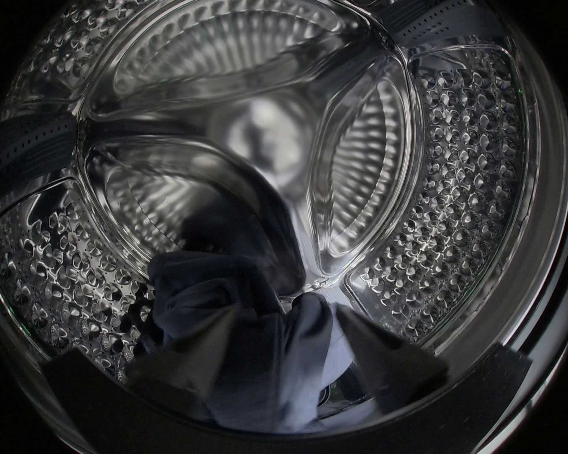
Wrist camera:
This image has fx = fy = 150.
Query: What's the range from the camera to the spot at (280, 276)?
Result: From the lens, the spot at (280, 276) is about 9.7 in away.
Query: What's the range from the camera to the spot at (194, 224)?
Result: From the lens, the spot at (194, 224) is about 7.0 in away.
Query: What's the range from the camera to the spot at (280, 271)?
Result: From the lens, the spot at (280, 271) is about 9.6 in away.
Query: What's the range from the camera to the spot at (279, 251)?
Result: From the lens, the spot at (279, 251) is about 8.9 in away.
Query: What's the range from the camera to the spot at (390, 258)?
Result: From the lens, the spot at (390, 258) is about 8.8 in away.
